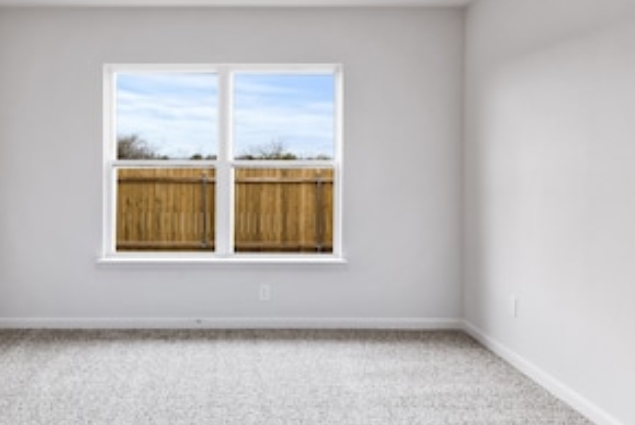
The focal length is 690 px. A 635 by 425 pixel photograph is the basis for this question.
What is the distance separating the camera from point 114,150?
5.03 metres

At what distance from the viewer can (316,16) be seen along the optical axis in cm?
499

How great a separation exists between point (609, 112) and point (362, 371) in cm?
196

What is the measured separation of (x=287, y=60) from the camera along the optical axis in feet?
16.4

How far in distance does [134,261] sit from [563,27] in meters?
3.17

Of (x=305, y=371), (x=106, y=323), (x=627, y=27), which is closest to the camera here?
(x=627, y=27)

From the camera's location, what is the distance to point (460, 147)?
5.21 m

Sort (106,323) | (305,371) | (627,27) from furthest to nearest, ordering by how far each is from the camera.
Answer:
(106,323) → (305,371) → (627,27)

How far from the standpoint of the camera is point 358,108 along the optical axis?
509cm

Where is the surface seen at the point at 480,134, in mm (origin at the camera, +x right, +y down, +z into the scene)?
(1084, -544, 4870)

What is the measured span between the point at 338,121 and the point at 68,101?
6.54 ft

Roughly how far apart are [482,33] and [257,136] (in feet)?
5.71

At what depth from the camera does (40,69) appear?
4.74 metres

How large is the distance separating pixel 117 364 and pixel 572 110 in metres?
2.91

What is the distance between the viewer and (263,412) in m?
3.46

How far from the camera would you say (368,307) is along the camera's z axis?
522cm

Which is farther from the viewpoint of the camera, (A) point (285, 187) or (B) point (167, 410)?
(A) point (285, 187)

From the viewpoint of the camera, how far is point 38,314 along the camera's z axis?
4892 millimetres

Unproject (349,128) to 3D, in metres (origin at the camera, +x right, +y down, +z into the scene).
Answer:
(0.21, -0.63, 5.10)

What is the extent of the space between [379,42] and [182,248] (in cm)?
212

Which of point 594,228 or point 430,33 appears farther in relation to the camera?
point 430,33

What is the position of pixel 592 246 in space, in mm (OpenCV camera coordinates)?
(1292, 148, 3547)

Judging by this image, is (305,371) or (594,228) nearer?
(594,228)
